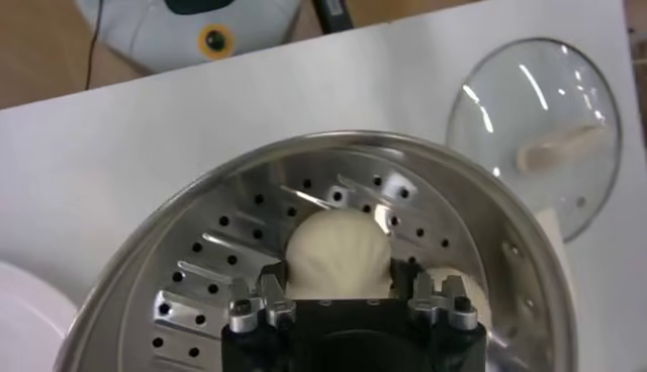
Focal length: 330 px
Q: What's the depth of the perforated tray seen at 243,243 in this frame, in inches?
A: 9.0 in.
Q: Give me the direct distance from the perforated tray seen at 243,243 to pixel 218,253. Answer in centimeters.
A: 1.7 cm.
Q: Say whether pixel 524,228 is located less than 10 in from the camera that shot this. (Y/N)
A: Y.
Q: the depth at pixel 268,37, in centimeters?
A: 83.6 cm.
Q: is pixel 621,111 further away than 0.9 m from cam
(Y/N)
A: N.
